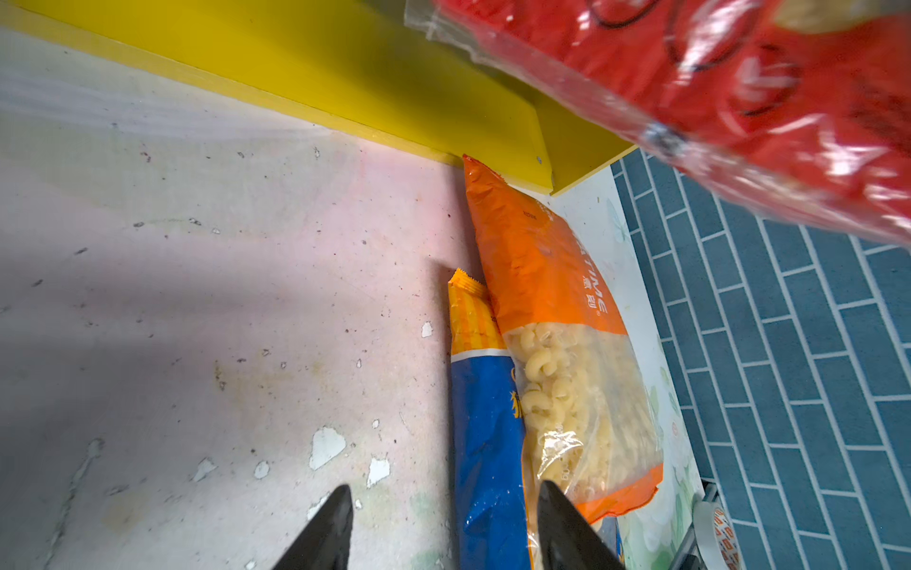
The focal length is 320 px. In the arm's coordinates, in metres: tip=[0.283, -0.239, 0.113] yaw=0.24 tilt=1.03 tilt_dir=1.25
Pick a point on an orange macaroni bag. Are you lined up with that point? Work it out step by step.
Orange macaroni bag: at (593, 446)
Spot straight below the gripper: (308, 472)
Offset right in the image ≈ 0.162 m
Offset up in the image ≈ 0.009 m
Image right, in the arm's axes = (cos(yaw), sin(yaw)) = (cos(0.24), sin(0.24)) = (0.971, 0.238)
Image up, in the arm's axes = (-sin(yaw), cos(yaw)) = (-0.238, 0.971)
Move = offset right × image right + offset up × image up = 0.162 × (0.971, 0.238) + 0.009 × (-0.238, 0.971) = (0.155, 0.047) m
Target = tip + move = (0.283, -0.239) + (0.155, 0.047) = (0.438, -0.192) m
Distance to move = √(0.155² + 0.047²) = 0.162 m
Lined up (within 0.02 m)? 0.162 ≥ 0.02, so no
